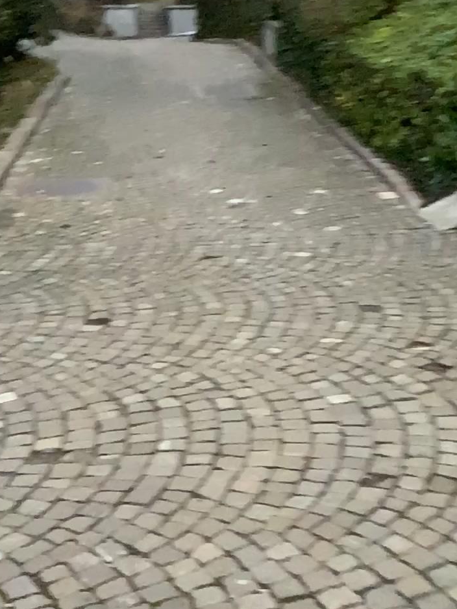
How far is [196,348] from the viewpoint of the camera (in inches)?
180

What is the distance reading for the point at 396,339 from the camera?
4.57 metres

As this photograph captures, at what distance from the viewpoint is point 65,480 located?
3.42 meters

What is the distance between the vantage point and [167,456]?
3547 mm

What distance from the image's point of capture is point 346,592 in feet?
8.84

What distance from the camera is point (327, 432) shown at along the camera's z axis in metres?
3.68

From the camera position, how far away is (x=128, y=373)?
4.33 meters
